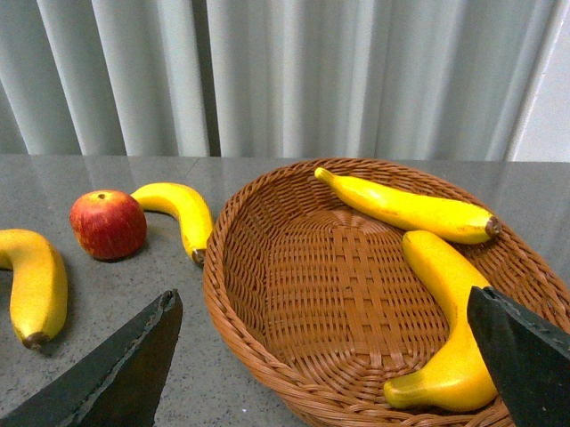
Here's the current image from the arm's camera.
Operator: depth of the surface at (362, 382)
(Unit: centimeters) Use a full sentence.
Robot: Seen from the camera, the surface at (362, 382) lies at a depth of 24.1 centimetres.
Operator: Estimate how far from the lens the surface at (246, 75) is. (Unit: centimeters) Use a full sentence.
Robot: The surface at (246, 75) has a depth from the camera of 60.7 centimetres.
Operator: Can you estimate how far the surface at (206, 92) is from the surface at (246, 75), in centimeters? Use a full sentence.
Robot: From the surface at (246, 75) to the surface at (206, 92) it is 7.5 centimetres.
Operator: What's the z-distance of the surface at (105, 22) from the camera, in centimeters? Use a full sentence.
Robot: From the lens, the surface at (105, 22) is about 53.9 centimetres away.
